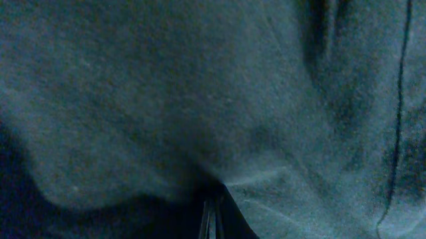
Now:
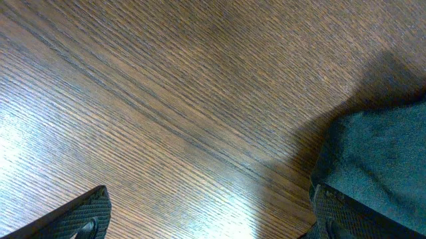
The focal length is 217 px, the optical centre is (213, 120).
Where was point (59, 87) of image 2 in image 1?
out of view
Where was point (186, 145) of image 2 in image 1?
out of view
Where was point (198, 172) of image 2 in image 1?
out of view
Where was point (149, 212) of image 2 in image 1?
out of view
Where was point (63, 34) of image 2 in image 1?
out of view
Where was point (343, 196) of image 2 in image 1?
on the gripper
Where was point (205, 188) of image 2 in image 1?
out of view
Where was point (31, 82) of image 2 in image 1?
out of view
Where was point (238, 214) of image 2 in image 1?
out of view
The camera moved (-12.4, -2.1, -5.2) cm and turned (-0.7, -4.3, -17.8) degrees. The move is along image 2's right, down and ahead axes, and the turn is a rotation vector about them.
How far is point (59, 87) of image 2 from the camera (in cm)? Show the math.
In image 1: out of view, so can't triangulate
Depth ≈ 12.1 cm
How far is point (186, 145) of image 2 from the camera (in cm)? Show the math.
In image 1: out of view, so can't triangulate
Depth ≈ 13.5 cm
